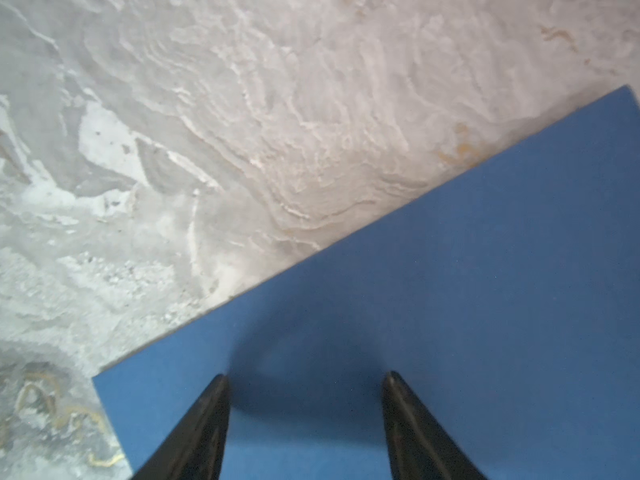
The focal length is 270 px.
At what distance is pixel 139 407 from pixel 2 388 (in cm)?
5.8

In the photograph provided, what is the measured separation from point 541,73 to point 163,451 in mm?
158

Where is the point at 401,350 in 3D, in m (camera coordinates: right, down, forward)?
(0.028, 0.036, 0.096)

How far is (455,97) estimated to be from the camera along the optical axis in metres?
0.10

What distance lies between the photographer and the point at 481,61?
9.8 cm

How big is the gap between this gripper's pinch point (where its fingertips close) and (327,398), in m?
0.008

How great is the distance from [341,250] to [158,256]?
70 mm

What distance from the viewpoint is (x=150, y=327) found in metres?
0.10

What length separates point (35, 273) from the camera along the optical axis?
0.10 m

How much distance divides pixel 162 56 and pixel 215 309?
93 mm

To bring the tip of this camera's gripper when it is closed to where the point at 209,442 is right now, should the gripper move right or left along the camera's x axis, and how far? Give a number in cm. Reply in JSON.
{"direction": "left", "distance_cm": 2.8}

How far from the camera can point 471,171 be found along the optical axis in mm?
95

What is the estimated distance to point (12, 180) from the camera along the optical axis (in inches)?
3.99

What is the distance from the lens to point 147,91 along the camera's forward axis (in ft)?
0.33

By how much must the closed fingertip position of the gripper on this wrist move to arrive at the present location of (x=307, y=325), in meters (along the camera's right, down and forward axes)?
(-0.001, -0.021, 0.002)

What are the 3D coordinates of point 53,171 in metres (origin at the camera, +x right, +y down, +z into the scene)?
(-0.106, -0.025, 0.101)

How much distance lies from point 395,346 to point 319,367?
0.091ft

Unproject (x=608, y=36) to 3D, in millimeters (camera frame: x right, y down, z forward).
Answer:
(101, -66, 98)

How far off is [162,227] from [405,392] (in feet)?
0.33

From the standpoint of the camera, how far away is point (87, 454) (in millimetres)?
101

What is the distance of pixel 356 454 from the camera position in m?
0.10

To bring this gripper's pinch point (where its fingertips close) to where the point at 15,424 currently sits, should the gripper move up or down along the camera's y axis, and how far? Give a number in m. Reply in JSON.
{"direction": "down", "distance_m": 0.019}
